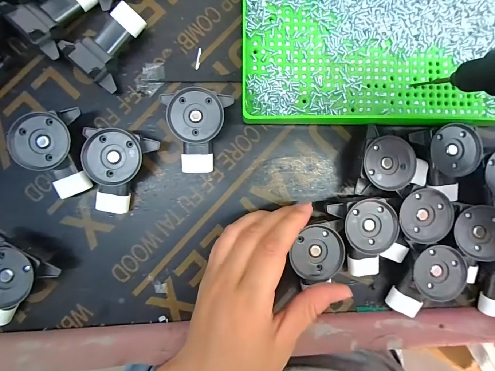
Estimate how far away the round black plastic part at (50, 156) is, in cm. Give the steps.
Opposite edges: (46, 112), (61, 199)
True size ≈ 7.0 cm
Size in pixels = √((61 - 46)² + (199 - 112)²) = 88 px
Focal length ≈ 260 px
Distance = focal length · true size / size in pixels = 260 · 7.0 / 88 = 20.7 cm
